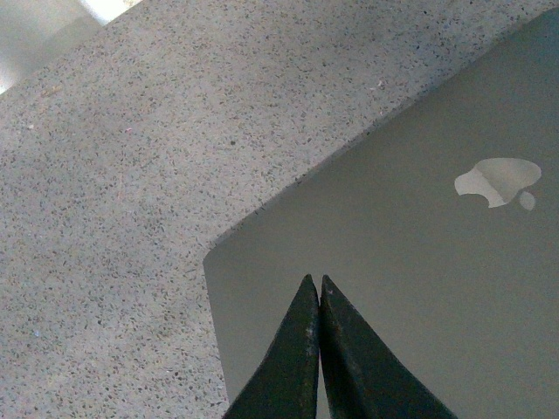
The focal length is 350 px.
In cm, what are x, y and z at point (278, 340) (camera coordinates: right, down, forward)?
(0.0, 2.6, 7.2)

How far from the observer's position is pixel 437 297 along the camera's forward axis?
0.714 feet

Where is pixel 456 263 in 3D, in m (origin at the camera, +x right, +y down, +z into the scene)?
(0.113, 0.031, 0.221)

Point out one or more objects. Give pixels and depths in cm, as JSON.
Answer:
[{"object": "grey lid", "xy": [419, 298], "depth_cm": 22.0}]

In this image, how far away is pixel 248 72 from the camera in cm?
27.8

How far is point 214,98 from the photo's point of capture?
0.277 meters

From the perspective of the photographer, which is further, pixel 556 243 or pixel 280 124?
pixel 280 124

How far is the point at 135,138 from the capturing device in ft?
0.918

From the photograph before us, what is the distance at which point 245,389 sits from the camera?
6.1 centimetres

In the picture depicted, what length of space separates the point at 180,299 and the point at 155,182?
0.092 meters

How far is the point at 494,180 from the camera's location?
0.229 meters

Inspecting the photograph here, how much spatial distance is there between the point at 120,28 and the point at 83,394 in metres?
0.297

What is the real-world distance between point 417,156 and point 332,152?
60 millimetres

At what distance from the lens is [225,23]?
29.0 cm

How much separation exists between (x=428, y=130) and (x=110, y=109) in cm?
25.1

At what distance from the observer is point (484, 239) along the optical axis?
0.725ft

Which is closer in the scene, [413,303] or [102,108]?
[413,303]
